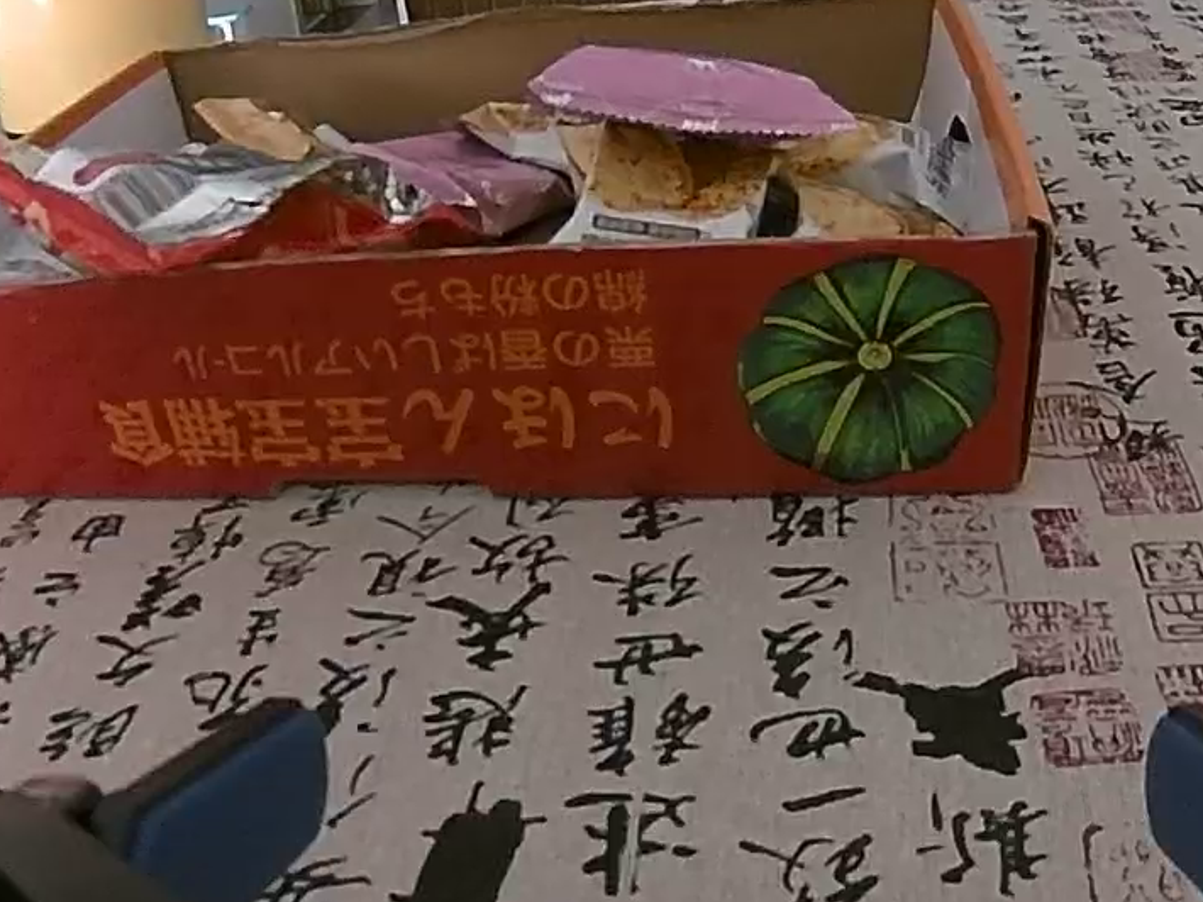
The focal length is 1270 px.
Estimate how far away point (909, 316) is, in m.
0.276
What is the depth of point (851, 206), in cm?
32.5
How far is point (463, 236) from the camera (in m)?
0.368
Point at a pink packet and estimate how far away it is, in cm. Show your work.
Pixel: (666, 90)
Edges: (537, 76), (850, 113)
Span in pixels = √((850 − 537)² + (113 − 76)²) = 315 px
Physical span ≈ 7.8 cm
Depth = focal length × physical span ÷ span in pixels = 1270 × 7.8 ÷ 315 = 31.4 cm
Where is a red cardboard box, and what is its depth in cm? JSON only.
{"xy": [732, 365], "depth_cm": 28.5}
